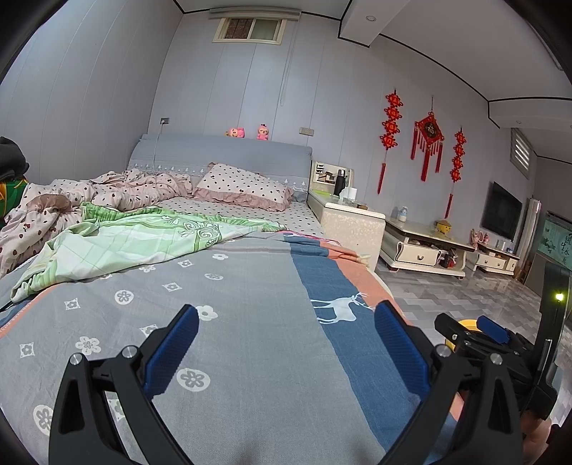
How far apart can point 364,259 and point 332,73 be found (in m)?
2.41

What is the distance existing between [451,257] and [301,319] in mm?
2704

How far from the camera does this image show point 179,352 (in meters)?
0.08

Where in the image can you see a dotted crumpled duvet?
(118, 190)

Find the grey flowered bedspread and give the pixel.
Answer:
(232, 322)

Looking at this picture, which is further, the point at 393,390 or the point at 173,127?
the point at 173,127

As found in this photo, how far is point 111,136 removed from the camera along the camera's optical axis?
1.45 metres

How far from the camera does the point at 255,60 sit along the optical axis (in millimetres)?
1888

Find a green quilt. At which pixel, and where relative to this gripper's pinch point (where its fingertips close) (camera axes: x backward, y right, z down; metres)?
(143,243), offset (-0.461, -0.450, -0.036)

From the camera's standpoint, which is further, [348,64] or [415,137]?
[415,137]

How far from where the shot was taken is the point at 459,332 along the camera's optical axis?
13.6cm

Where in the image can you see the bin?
(465,324)

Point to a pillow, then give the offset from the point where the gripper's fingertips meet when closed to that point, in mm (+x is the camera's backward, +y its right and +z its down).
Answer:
(243, 186), offset (-1569, -339, -495)

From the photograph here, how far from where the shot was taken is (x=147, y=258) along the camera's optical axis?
1.675 ft

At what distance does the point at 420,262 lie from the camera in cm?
205.4

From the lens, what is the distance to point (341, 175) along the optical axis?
6.573ft

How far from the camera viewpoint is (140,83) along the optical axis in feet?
5.06

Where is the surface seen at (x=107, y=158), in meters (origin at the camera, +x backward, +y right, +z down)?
(-1.489, -1.744, -0.836)

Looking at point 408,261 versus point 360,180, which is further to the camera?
point 360,180

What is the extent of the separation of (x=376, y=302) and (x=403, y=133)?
261.0cm

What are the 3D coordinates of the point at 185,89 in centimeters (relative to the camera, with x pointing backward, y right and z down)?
(-195.1, -120.8, -185.7)

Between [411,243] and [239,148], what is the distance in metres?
2.01
